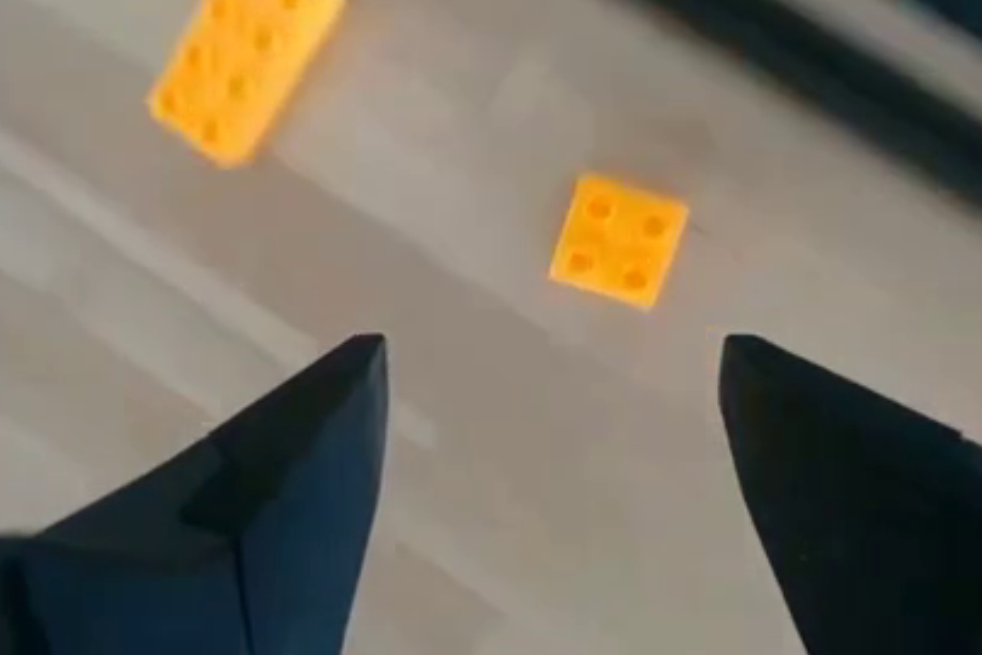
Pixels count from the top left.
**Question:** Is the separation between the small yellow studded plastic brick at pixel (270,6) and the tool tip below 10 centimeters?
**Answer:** nope

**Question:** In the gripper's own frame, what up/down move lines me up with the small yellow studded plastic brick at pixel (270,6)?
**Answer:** 3.7 centimeters up

